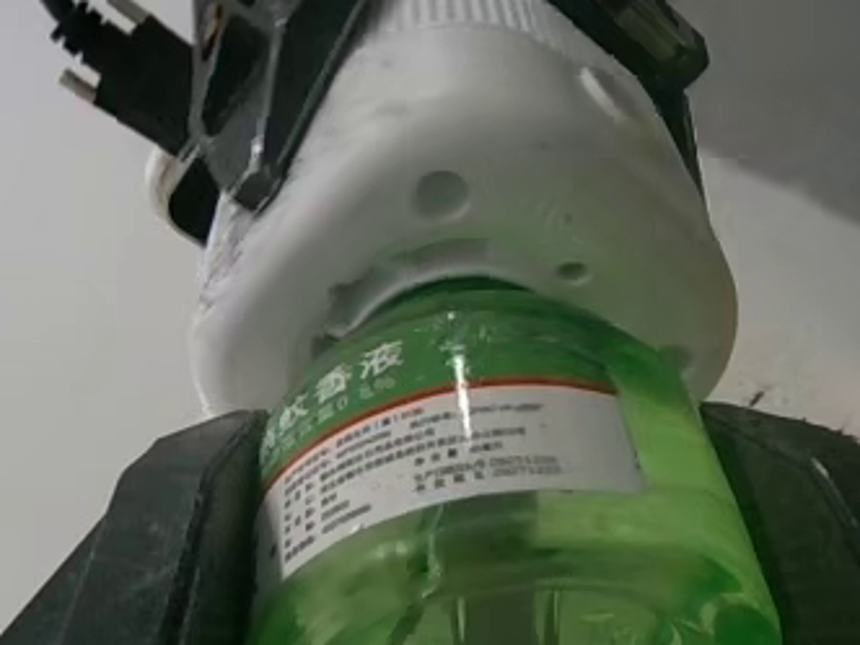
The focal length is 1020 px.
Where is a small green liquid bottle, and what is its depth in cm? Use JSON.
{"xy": [519, 625], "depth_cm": 7.1}
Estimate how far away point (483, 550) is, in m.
0.07
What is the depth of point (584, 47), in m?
0.11
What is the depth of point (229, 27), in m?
0.12
